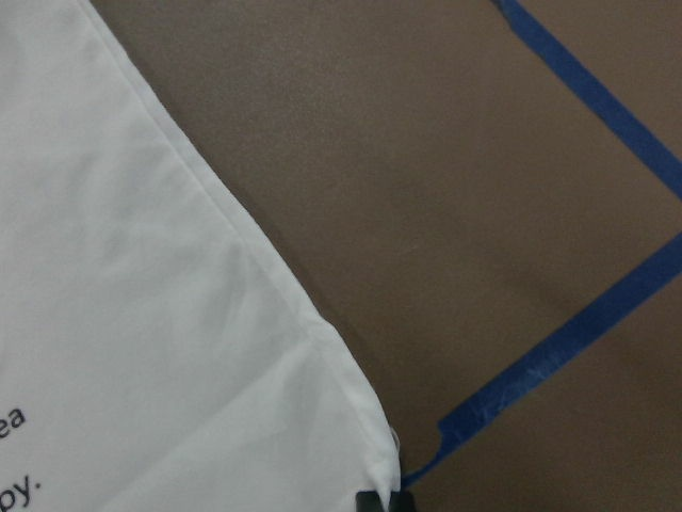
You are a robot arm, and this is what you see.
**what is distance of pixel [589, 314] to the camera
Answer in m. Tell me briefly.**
The camera is separated from pixel [589, 314] by 0.163 meters.

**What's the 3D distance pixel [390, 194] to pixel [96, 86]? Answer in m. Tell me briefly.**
Going straight from pixel [390, 194] to pixel [96, 86] covers 0.133 meters.

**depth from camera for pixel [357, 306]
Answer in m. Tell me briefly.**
The camera's distance to pixel [357, 306] comes out to 0.173 meters.

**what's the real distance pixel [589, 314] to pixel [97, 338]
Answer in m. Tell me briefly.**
As the crow flies, pixel [589, 314] to pixel [97, 338] is 0.172 meters.

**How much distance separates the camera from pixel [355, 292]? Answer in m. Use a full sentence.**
From where the picture was taken, pixel [355, 292] is about 0.174 meters away.

